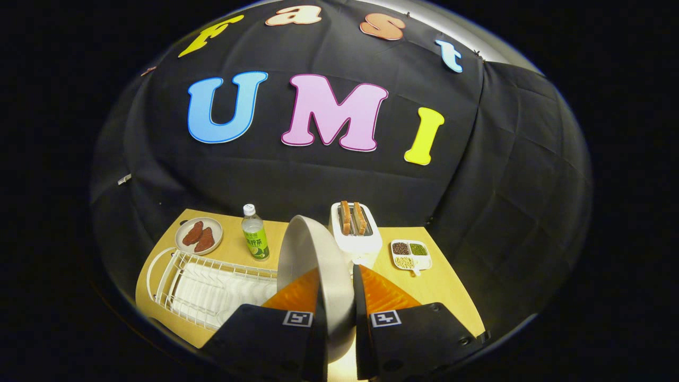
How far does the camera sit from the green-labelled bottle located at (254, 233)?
Somewhere near 0.374 m.

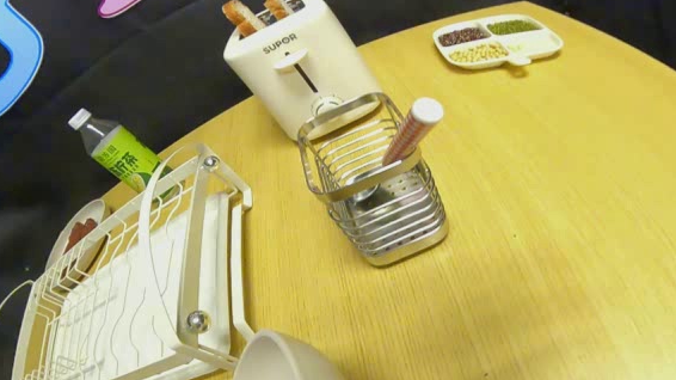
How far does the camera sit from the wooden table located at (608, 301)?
Somewhere near 0.190 m.

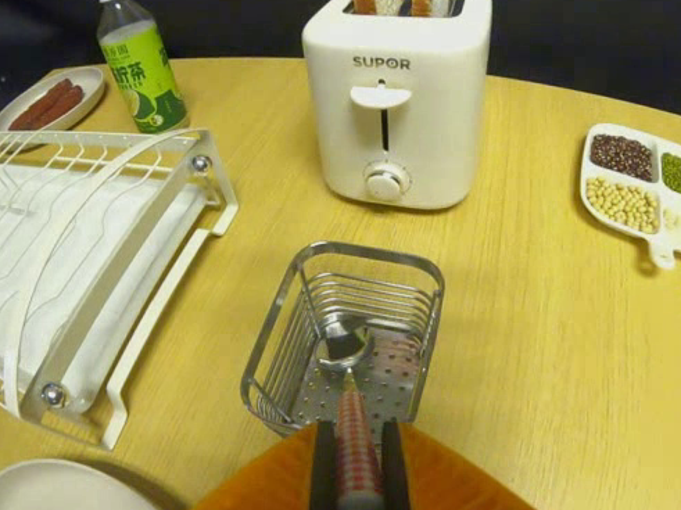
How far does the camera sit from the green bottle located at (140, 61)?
Somewhere near 0.359 m.

